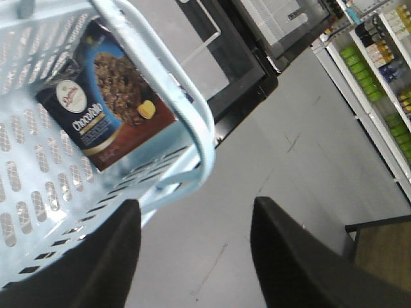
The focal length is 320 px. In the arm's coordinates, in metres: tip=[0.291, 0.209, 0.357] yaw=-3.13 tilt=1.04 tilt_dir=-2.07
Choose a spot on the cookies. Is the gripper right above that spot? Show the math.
Cookies: pixel (106, 96)
Going straight down, the gripper lands at: (198, 219)
Gap right in the image: about 0.040 m, after correcting for the viewing angle (in raw pixels, the point is left of the landing spot)
Gap up in the image: about 0.184 m
Image right, in the arm's axes = (cos(yaw), sin(yaw)) = (cos(-3.13), sin(-3.13)) = (-1.000, -0.012)
Image up, in the arm's axes = (-sin(yaw), cos(yaw)) = (0.012, -1.000)
Move = gap right * image right + gap up * image up = 0.040 * (-1.000, -0.012) + 0.184 * (0.012, -1.000) = (-0.038, -0.184) m
Goal = tip + move = (0.291, 0.209) + (-0.038, -0.184) = (0.253, 0.025) m
Distance to move = sqrt((-0.038)^2 + (-0.184)^2) = 0.188 m
Lined up (within 0.02 m)? 0.188 >= 0.02, so no
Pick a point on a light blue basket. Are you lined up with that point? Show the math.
Light blue basket: pixel (38, 174)
Going straight down, the gripper lands at: (198, 219)
Gap right in the image: about 0.010 m, after correcting for the viewing angle (in raw pixels, the point is left of the landing spot)
Gap up in the image: about 0.106 m
Image right, in the arm's axes = (cos(yaw), sin(yaw)) = (cos(-3.13), sin(-3.13)) = (-1.000, -0.012)
Image up, in the arm's axes = (-sin(yaw), cos(yaw)) = (0.012, -1.000)
Move = gap right * image right + gap up * image up = 0.010 * (-1.000, -0.012) + 0.106 * (0.012, -1.000) = (-0.009, -0.106) m
Goal = tip + move = (0.291, 0.209) + (-0.009, -0.106) = (0.282, 0.103) m
Distance to move = sqrt((-0.009)^2 + (-0.106)^2) = 0.106 m
Lined up (within 0.02 m)? 0.106 >= 0.02, so no
